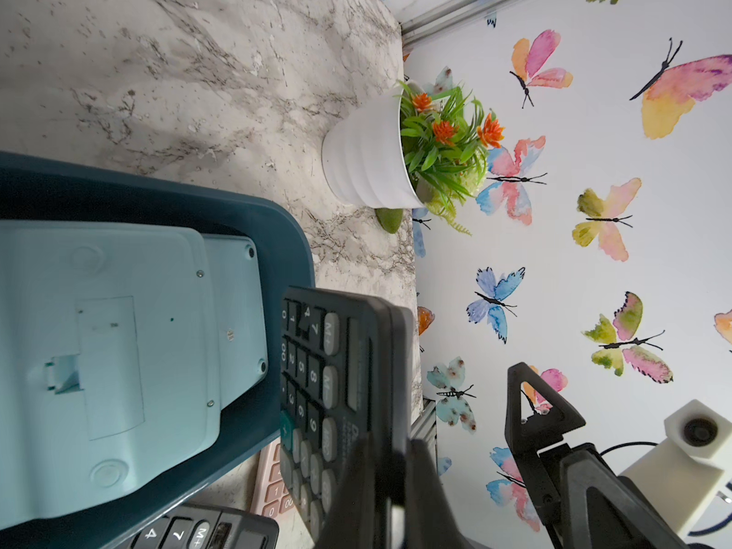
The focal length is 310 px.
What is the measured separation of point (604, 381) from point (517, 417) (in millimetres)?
398

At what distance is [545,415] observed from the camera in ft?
0.81

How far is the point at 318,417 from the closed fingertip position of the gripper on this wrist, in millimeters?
35

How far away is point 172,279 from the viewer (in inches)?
6.48

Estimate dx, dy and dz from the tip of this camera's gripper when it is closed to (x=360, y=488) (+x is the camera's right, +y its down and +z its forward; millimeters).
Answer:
(-7, -5, -23)

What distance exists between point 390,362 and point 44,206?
19.0 centimetres

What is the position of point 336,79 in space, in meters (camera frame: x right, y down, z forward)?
(-0.037, -0.240, 0.413)

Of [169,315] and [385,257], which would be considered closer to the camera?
[169,315]

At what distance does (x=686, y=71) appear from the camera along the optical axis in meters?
0.42

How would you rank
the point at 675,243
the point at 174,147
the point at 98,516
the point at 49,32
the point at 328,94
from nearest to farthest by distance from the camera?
the point at 98,516
the point at 49,32
the point at 174,147
the point at 328,94
the point at 675,243

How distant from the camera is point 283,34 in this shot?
33.5 cm

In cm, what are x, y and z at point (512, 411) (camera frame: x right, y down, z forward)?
(12.5, 10.9, 25.2)

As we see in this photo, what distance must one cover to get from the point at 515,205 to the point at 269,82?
1.492ft

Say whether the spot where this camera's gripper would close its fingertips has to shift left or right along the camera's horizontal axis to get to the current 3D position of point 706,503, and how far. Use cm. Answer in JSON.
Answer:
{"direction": "right", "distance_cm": 19.8}

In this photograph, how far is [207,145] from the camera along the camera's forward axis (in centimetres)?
26.2

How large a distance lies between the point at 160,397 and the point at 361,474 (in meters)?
0.13

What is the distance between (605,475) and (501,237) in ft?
1.60

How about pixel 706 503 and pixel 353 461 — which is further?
pixel 706 503

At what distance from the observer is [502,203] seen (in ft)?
1.89

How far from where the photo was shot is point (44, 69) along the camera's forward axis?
184 mm

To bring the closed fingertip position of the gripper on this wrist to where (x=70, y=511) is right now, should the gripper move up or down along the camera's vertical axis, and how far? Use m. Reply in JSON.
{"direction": "down", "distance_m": 0.040}

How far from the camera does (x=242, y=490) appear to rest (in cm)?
28.4

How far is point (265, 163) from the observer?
310 millimetres

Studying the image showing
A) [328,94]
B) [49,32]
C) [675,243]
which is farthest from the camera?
[675,243]

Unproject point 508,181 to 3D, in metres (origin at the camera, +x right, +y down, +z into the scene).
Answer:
(0.270, -0.162, 0.565)

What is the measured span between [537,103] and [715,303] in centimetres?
40.0

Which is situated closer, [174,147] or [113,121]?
[113,121]
